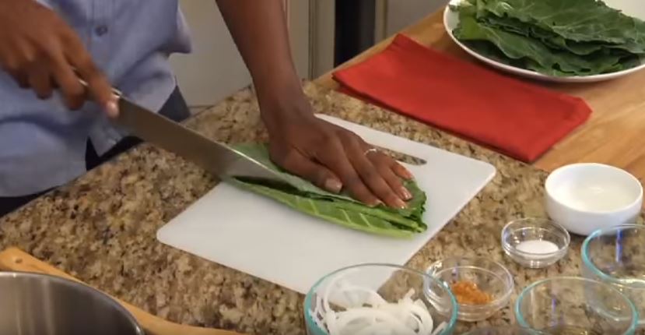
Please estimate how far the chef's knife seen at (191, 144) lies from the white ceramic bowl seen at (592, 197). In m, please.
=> 0.44
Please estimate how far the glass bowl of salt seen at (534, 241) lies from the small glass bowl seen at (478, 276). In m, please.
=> 0.08
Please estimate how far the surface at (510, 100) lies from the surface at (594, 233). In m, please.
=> 0.34
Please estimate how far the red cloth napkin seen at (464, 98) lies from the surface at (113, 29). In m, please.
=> 0.43
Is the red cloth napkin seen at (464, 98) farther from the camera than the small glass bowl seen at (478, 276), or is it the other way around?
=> red cloth napkin
